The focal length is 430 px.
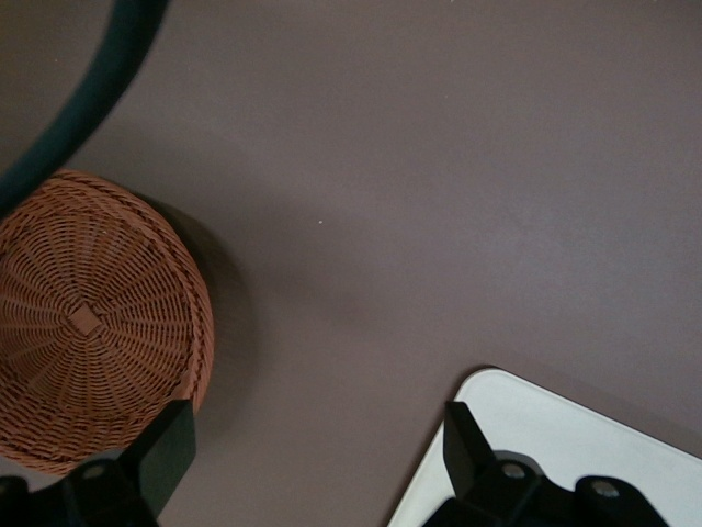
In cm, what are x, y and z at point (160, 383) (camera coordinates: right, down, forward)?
(-19.9, 11.8, 43.5)

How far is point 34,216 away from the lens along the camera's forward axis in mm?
414

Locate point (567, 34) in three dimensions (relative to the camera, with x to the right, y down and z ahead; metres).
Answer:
(0.192, -0.211, 0.380)

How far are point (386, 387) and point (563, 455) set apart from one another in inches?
7.60

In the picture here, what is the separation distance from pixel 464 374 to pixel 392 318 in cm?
9.3

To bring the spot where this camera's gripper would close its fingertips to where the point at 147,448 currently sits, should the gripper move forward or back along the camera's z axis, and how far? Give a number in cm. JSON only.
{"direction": "back", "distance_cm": 5.0}

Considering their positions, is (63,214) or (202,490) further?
(202,490)

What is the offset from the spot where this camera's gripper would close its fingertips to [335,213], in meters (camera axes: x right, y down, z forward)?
(-0.006, -0.107, 0.252)

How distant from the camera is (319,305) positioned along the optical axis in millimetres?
428

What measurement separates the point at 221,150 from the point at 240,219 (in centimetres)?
6.8

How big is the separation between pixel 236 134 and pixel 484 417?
14.73 inches

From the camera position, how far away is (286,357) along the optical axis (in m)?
0.438

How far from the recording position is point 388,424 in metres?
0.441

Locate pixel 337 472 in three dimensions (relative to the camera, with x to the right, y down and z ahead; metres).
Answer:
(-0.018, 0.217, 0.453)

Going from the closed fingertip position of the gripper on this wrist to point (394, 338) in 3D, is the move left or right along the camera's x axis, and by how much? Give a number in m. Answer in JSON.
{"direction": "right", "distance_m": 0.053}

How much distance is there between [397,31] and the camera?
0.389 m

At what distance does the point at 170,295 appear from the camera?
1.383ft

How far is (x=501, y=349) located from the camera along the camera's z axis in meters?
0.423

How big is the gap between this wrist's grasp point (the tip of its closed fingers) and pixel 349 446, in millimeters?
314

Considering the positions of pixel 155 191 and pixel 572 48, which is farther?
pixel 155 191

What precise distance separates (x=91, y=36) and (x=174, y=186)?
160mm

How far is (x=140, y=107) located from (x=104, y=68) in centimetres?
4.8

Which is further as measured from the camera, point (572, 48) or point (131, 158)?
point (131, 158)

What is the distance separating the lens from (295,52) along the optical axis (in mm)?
397

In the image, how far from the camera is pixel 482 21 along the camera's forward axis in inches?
15.10
